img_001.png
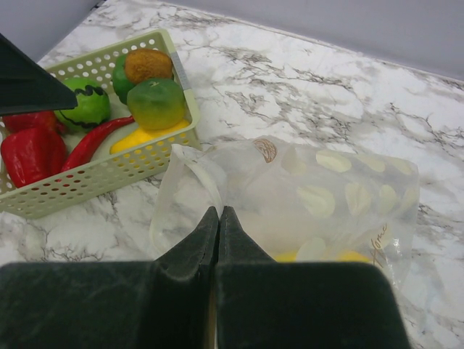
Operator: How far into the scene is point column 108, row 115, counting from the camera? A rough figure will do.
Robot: About 0.45 metres.
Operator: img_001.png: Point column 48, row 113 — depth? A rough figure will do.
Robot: About 0.43 metres.
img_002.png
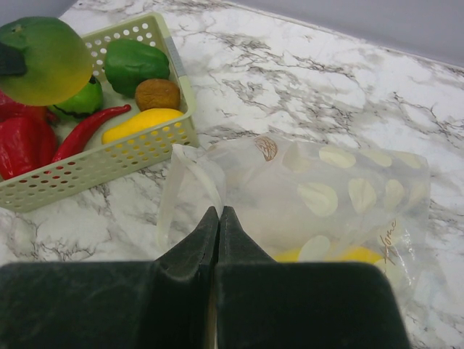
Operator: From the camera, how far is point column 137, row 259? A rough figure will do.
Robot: About 0.35 metres.
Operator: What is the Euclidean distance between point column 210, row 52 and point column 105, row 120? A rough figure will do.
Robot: About 0.21 metres.
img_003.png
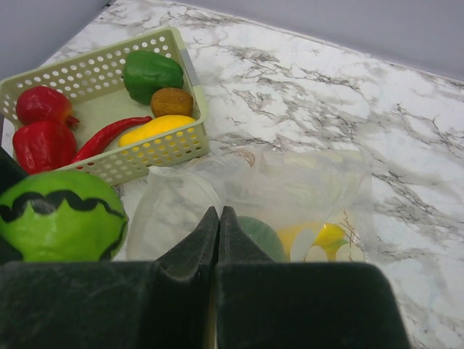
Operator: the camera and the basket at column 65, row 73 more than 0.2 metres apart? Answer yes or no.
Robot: Yes.
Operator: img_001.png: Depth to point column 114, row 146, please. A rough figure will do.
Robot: About 0.39 metres.
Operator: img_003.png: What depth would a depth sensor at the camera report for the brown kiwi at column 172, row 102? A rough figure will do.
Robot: About 0.42 metres.
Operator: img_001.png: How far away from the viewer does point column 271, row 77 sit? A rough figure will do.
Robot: About 0.48 metres.
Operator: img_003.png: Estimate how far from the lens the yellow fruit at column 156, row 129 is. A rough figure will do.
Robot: About 0.39 metres.
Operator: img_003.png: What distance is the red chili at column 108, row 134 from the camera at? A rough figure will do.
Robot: About 0.44 metres.
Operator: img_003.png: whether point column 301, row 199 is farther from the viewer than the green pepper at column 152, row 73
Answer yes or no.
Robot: No.
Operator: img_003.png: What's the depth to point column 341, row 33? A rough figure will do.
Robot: About 0.50 metres.
